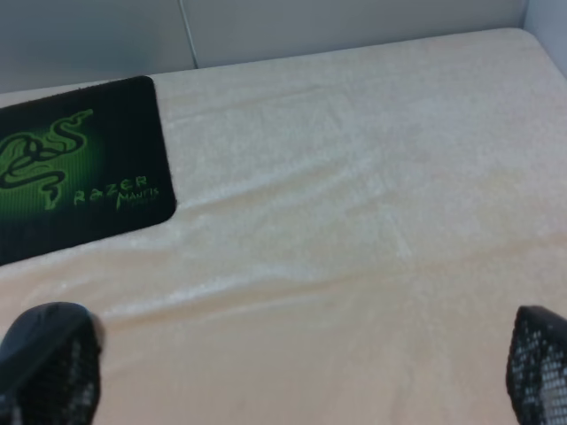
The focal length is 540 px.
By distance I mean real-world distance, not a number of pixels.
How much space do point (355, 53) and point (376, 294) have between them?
34.5 centimetres

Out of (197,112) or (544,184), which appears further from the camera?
(197,112)

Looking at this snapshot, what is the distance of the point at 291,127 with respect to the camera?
0.573m

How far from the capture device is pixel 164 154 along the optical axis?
22.10 inches

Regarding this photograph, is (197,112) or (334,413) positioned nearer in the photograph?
(334,413)

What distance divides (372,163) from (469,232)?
4.62 inches

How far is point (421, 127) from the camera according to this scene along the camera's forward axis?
0.554 metres

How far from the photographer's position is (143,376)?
1.311 ft

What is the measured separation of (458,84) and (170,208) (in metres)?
0.340

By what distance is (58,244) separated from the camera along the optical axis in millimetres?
492

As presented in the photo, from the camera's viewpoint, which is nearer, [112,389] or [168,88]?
[112,389]

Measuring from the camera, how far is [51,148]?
0.585 meters

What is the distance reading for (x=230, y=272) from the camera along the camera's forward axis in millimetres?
454

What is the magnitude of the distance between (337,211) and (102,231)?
21.6 centimetres

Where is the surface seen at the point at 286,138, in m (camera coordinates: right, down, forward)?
(0.001, -0.079, 0.562)

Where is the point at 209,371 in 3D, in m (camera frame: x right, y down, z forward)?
(-0.055, 0.116, 0.397)

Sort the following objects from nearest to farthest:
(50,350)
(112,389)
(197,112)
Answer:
(50,350), (112,389), (197,112)

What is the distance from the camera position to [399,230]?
46.7 cm

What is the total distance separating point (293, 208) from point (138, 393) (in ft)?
0.670

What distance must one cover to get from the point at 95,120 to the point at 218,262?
0.260 meters

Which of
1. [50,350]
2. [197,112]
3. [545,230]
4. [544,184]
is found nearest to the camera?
[50,350]

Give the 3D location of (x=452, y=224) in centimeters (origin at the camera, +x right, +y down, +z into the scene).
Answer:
(14.4, 0.9, 46.6)

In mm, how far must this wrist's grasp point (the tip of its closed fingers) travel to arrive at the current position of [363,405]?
274

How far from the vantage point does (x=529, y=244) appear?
0.443m

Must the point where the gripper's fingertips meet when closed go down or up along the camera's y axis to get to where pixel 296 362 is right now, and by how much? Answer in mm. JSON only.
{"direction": "down", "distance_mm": 79}

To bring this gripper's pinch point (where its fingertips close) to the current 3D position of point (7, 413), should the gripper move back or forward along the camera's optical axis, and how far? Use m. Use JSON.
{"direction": "back", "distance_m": 0.027}

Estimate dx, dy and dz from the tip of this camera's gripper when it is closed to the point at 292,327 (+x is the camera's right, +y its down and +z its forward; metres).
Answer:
(0.003, 0.057, 0.294)
